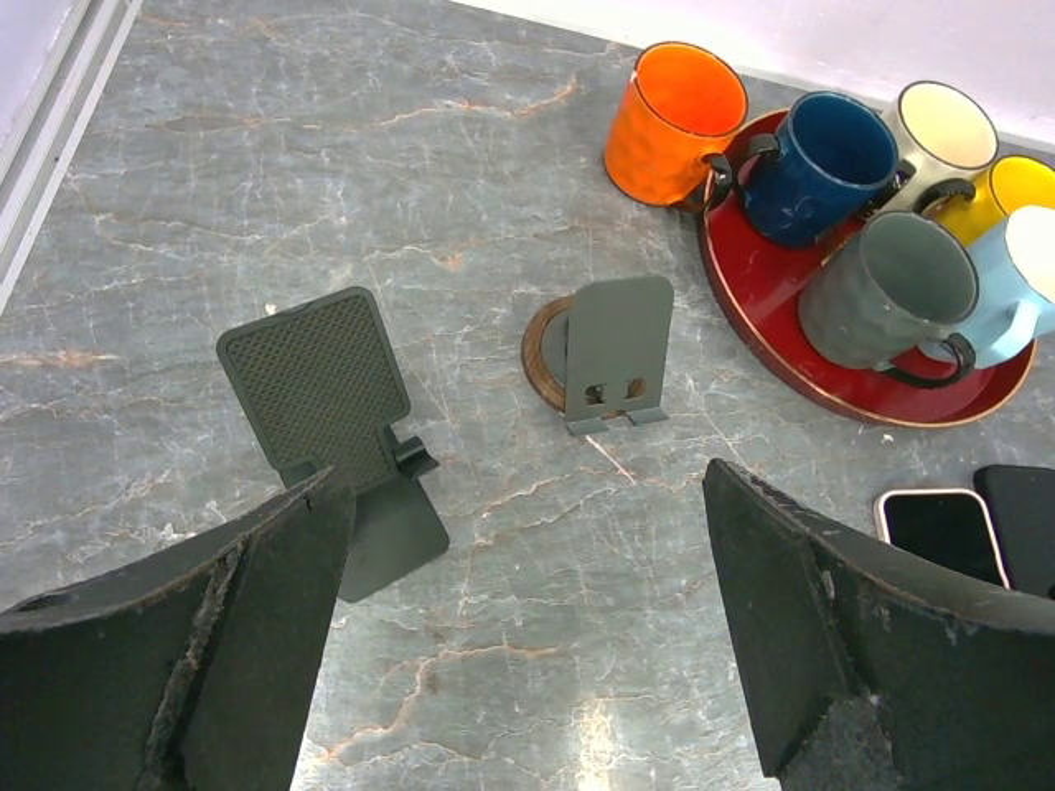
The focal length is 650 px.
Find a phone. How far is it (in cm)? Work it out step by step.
Pixel: (937, 531)
Edge pixels: (877, 502), (992, 540)
Span in pixels = sqrt((992 - 877)**2 + (540 - 502)**2) = 121 px
Actual span ~ 8.9 cm
Depth = focal length * actual span / span in pixels = 650 * 8.9 / 121 = 47.8 cm
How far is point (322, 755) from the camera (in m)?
0.334
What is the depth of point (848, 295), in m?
0.441
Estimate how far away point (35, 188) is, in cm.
42.2
